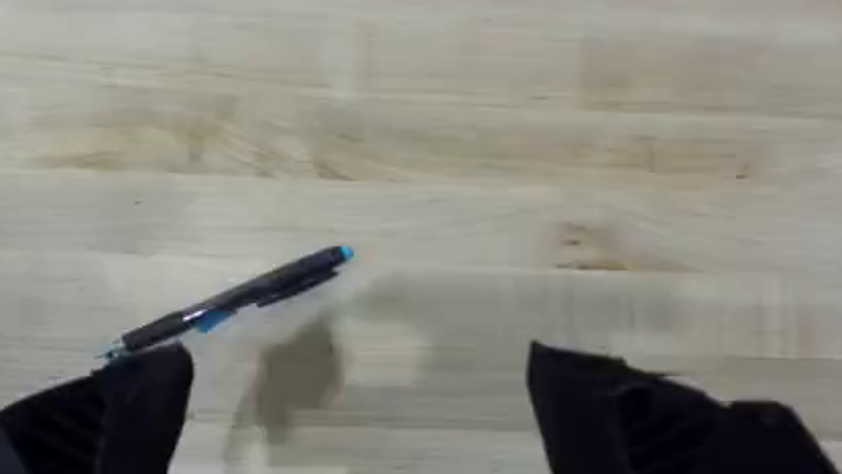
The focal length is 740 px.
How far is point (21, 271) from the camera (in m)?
0.406
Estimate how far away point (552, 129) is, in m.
0.420
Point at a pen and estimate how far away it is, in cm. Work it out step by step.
Position in the image: (228, 306)
Edges: (104, 357), (352, 254)
Size in pixels = √((352 - 104)² + (357 - 254)²) = 269 px
True size ≈ 14.6 cm
Distance from the camera = focal length × true size / size in pixels = 740 × 14.6 / 269 = 40.2 cm
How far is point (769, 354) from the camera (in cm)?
41.8
